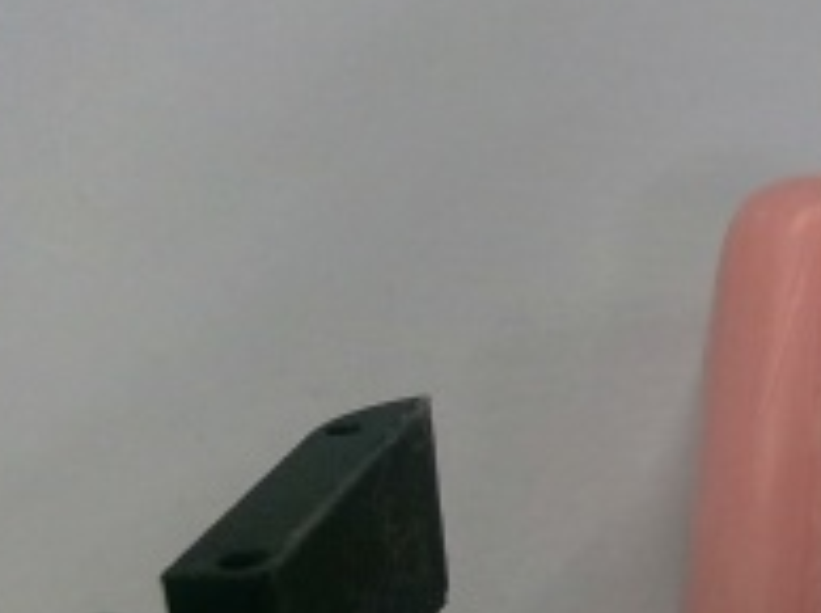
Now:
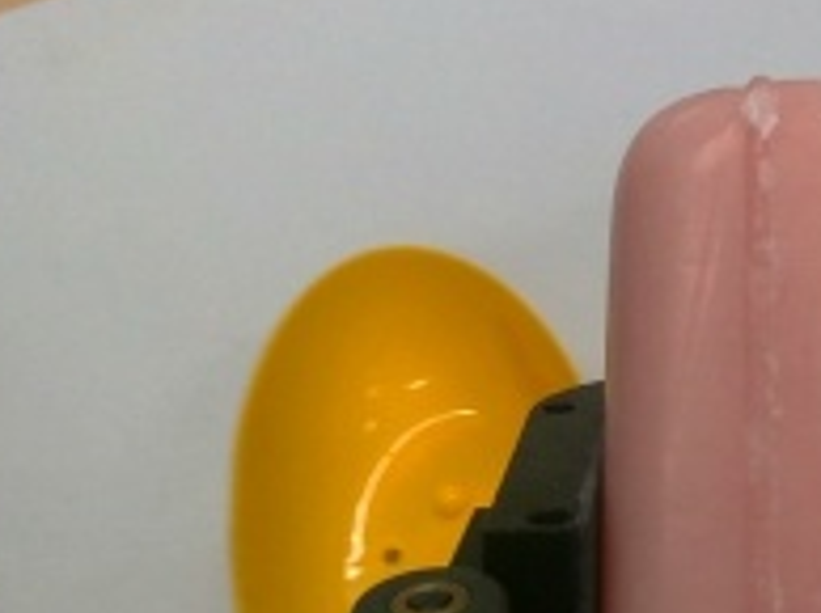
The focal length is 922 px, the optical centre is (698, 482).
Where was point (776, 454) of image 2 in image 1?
moved
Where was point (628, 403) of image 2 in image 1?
moved
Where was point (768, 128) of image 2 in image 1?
moved
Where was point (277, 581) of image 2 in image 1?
out of view
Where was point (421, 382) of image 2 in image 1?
out of view
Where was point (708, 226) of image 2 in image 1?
moved
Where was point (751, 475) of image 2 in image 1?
moved
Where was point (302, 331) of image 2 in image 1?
out of view
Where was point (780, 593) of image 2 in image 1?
moved
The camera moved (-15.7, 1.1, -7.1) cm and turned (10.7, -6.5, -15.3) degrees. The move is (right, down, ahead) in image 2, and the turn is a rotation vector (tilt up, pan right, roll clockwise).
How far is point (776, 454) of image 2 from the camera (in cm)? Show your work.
Same point in image 1: it moved, so can't triangulate
Estimated depth: about 8.1 cm
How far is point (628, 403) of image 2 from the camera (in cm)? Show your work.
Same point in image 1: it moved, so can't triangulate
Estimated depth: about 8.7 cm
